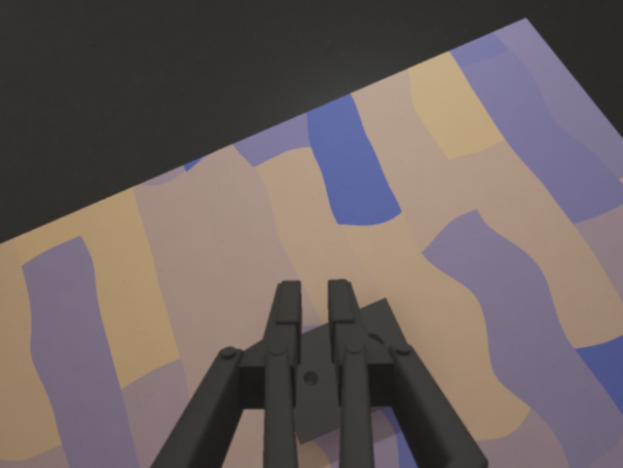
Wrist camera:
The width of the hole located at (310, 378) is 1.0 centimeters.
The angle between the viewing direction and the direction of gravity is 17 deg.
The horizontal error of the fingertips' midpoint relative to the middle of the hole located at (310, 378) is 4.2 centimeters.
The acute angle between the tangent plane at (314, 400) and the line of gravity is 90 deg.
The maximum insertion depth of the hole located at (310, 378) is 0.4 centimeters.
